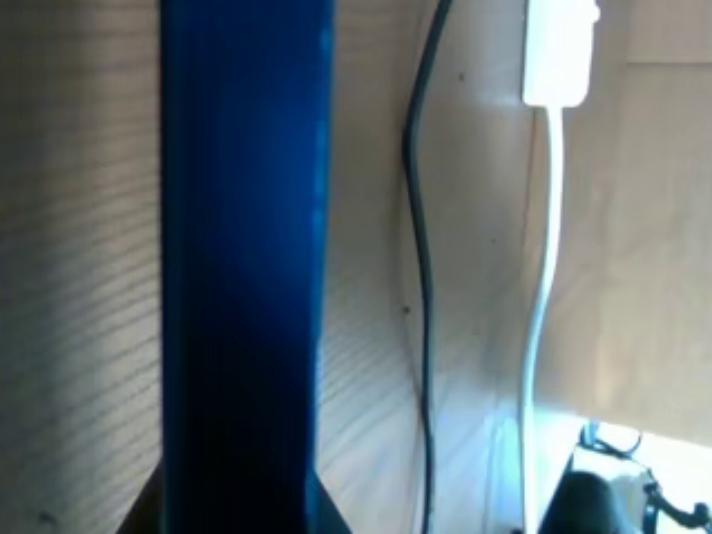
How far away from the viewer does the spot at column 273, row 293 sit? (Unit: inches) 2.4 inches
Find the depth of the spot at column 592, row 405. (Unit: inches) 37.0 inches
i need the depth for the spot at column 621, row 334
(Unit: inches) 35.6 inches
